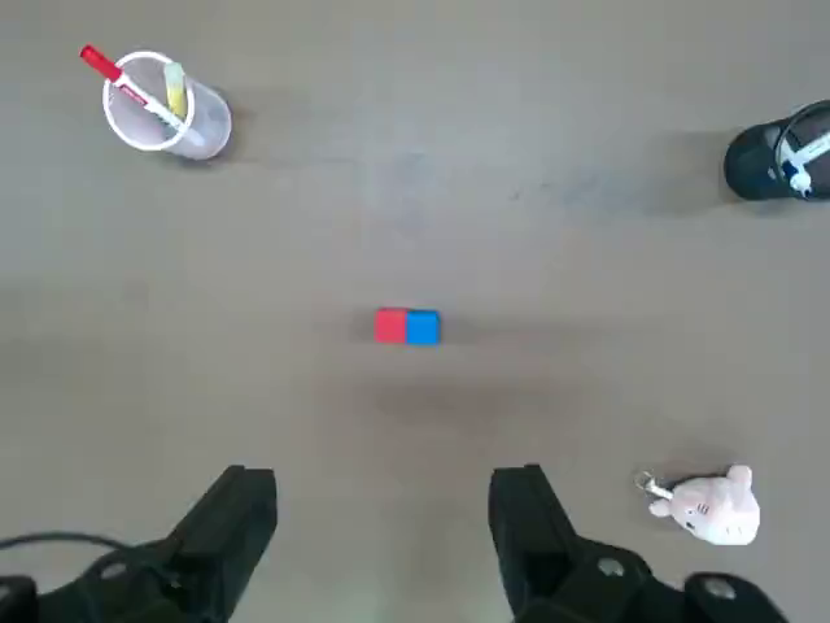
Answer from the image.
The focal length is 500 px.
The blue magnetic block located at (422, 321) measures 38 millimeters across.
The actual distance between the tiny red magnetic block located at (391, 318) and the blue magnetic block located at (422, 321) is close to 35 millimeters.
